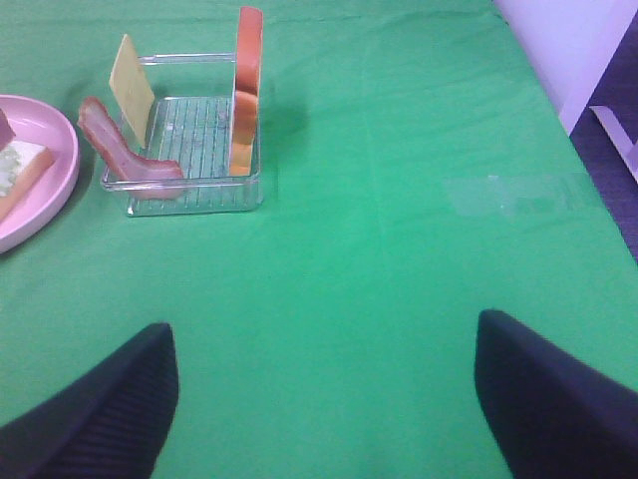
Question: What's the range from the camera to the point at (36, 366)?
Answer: ~14.2 inches.

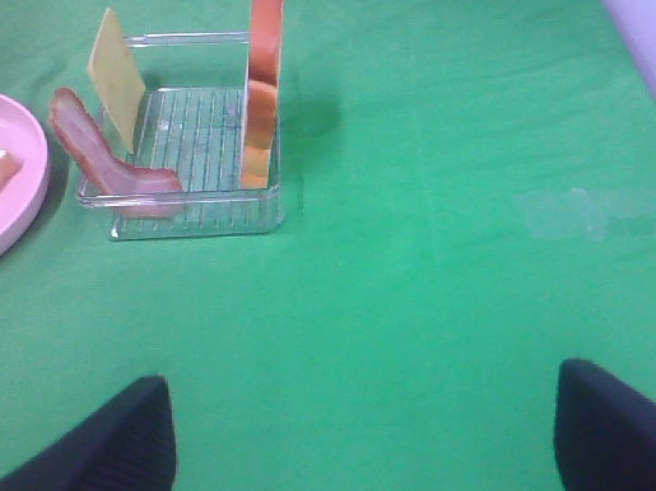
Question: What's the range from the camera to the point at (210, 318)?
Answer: ~16.3 inches.

